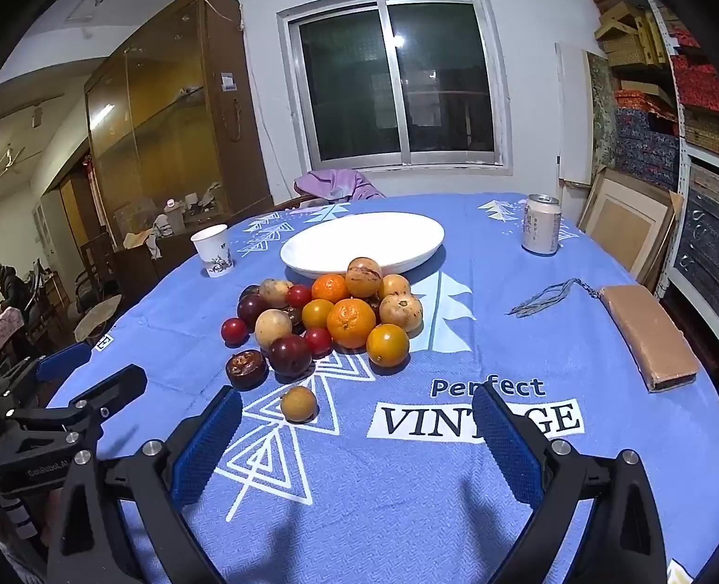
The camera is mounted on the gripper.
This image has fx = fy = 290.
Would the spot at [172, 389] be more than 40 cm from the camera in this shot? no
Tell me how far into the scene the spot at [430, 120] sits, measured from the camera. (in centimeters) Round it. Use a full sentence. The spot at [430, 120] lies at roughly 137 cm from the camera.
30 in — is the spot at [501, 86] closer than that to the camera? no
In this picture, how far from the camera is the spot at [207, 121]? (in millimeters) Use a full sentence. From the viewpoint of this photo, the spot at [207, 121] is 1053 mm away.
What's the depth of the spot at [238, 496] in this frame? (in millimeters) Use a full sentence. From the viewpoint of this photo, the spot at [238, 496] is 150 mm away.
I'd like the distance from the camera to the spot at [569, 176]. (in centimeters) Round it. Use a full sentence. The spot at [569, 176] has a depth from the camera of 118 cm.
